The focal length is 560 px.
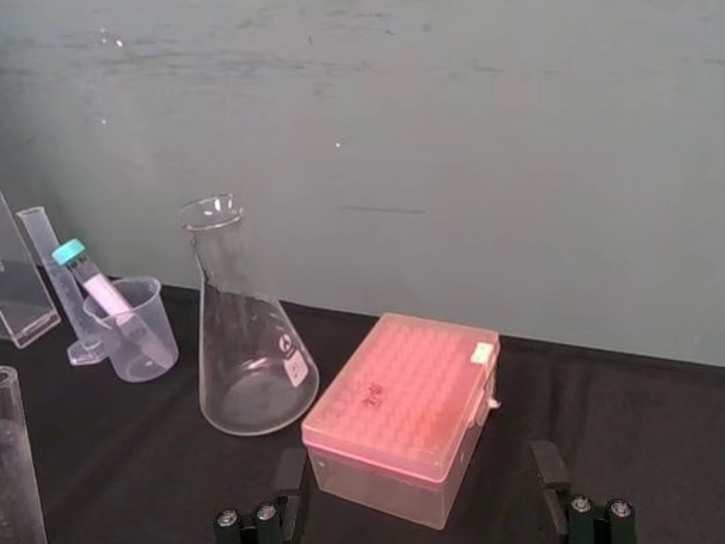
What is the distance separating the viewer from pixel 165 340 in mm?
443

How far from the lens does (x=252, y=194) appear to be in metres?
0.812

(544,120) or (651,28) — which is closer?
(651,28)

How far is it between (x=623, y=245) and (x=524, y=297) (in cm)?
14.2

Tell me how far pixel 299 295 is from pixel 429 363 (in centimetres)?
55.5

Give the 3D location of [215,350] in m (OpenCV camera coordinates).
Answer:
(-0.096, 0.052, 0.368)

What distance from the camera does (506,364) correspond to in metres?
0.407

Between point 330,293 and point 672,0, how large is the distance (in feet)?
1.850

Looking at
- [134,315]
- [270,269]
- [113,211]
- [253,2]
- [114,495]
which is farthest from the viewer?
[113,211]

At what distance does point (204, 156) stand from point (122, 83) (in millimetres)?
155

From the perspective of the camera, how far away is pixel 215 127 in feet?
2.549

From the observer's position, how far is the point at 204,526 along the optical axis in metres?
0.324

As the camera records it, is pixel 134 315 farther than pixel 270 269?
No

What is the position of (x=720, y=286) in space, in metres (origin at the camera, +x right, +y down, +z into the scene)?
(0.399, 0.016, 0.597)

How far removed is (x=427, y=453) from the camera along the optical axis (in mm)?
284

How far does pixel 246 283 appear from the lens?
13.83 inches

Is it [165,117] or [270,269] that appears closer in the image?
[165,117]

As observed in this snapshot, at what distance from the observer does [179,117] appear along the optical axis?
2.606 feet

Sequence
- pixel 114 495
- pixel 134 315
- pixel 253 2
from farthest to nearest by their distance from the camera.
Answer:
pixel 253 2 > pixel 134 315 > pixel 114 495

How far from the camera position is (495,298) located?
0.732m

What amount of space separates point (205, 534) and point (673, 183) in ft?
1.777

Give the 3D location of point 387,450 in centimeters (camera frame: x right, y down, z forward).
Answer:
(1.3, 9.3, 28.9)

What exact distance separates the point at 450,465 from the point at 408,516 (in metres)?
0.048
